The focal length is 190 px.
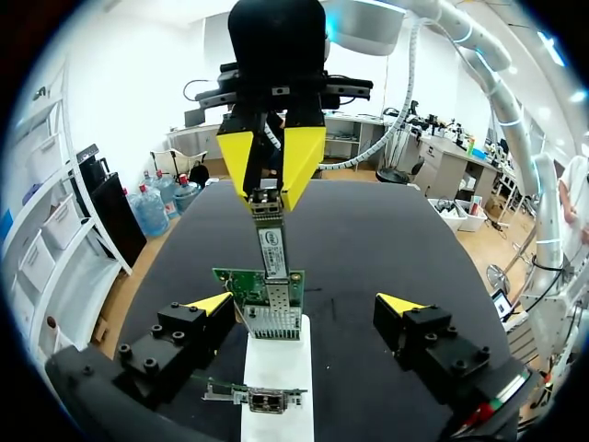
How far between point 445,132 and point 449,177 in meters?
1.159

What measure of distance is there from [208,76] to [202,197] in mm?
2846

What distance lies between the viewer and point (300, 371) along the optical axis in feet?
0.597

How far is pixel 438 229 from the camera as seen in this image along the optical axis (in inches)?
15.84

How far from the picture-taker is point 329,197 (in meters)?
0.493

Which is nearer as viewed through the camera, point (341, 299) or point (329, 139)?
point (341, 299)

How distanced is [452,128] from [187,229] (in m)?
3.159

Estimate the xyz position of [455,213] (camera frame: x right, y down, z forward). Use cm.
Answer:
(149.5, -11.8, 148.3)

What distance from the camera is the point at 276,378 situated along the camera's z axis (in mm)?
173

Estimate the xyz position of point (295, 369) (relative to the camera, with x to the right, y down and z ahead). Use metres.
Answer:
(-0.009, 0.172, 0.184)

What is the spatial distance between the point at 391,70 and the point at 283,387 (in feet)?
10.490

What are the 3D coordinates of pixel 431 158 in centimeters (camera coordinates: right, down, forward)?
(123.0, -64.0, 149.7)

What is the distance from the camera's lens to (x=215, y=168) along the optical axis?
2.622 m

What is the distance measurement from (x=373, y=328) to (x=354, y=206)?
0.988 feet

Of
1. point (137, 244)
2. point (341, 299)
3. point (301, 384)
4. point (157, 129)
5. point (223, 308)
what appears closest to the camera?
point (223, 308)

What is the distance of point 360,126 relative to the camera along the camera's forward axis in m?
2.235

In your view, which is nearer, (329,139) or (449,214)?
(449,214)

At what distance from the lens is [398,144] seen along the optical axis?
204.1 cm

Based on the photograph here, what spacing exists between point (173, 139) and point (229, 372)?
117.41 inches

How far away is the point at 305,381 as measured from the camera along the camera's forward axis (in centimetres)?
17.1

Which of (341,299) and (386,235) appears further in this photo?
(386,235)

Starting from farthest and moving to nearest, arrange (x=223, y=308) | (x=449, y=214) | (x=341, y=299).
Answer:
(x=449, y=214) > (x=341, y=299) > (x=223, y=308)

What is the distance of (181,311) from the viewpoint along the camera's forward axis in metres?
0.066
